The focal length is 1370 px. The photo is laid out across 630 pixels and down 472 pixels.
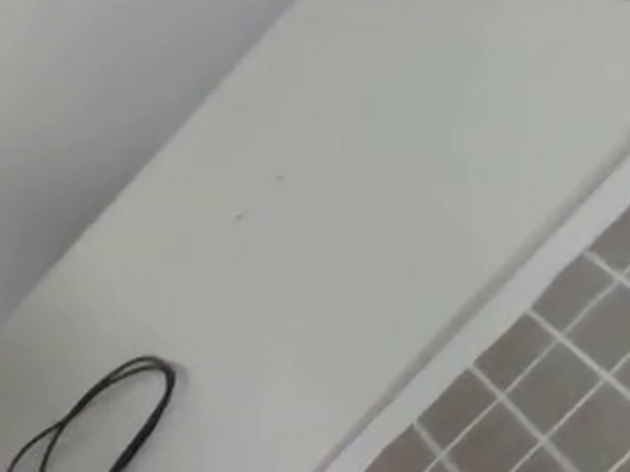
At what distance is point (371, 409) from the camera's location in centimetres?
69.5

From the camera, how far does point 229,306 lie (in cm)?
90.6

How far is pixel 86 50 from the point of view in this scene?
1.181 metres

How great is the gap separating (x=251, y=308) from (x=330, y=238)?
0.225 ft

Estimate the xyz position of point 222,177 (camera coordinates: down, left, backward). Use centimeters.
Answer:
(-4.5, 7.2, -108.1)

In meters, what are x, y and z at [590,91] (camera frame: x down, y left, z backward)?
(-0.079, -0.151, -0.755)

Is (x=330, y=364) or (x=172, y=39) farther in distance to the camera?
(x=172, y=39)

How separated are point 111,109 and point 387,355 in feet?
1.840

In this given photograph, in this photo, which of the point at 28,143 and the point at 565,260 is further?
the point at 28,143

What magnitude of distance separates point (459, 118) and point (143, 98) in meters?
0.439

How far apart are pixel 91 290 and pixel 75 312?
22 millimetres

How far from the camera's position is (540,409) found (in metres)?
0.590

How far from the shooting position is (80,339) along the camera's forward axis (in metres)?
1.057

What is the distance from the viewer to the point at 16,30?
3.780 feet

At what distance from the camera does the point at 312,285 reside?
0.840 metres

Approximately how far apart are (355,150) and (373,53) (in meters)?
0.122

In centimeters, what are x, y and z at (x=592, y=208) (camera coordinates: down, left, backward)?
(-1.3, -13.6, -67.1)

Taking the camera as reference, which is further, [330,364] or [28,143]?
[28,143]

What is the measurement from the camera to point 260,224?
962 millimetres

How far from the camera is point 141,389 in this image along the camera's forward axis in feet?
2.997

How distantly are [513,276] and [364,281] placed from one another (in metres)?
0.131
